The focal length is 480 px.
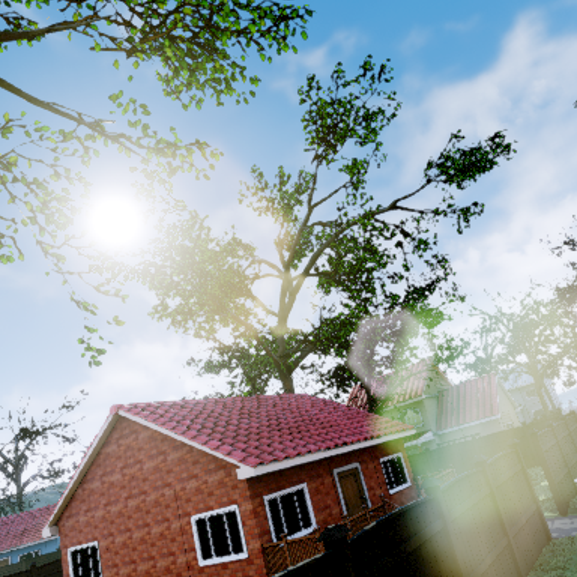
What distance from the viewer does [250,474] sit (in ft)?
41.4

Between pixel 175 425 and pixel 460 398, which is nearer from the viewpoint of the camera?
pixel 175 425

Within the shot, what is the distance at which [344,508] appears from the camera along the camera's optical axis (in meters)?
15.6

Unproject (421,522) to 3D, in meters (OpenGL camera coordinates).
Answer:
(2.05, -3.58, -6.92)

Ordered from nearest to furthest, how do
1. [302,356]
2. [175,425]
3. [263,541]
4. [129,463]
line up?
[263,541]
[175,425]
[129,463]
[302,356]

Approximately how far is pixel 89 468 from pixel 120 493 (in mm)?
2056

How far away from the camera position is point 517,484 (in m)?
11.0

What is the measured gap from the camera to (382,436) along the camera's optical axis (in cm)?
1830

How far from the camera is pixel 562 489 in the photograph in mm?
14221

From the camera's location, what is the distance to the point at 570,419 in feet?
65.2

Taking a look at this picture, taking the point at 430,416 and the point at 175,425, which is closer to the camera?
the point at 175,425

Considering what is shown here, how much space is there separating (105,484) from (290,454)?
7323 millimetres

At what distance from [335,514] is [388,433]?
4.53m

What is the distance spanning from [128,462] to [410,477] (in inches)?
453

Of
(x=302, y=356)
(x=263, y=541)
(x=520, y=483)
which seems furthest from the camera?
(x=302, y=356)

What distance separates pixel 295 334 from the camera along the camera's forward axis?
3590 cm

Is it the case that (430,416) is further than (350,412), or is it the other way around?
(430,416)

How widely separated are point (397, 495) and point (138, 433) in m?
10.2

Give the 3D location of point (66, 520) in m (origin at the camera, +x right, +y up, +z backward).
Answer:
(-8.18, -8.75, -18.18)

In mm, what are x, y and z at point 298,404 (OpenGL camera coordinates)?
(522, -5277, -21165)

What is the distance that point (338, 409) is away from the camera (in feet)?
71.0

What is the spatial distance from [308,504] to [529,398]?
6171 centimetres

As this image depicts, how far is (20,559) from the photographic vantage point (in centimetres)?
4740
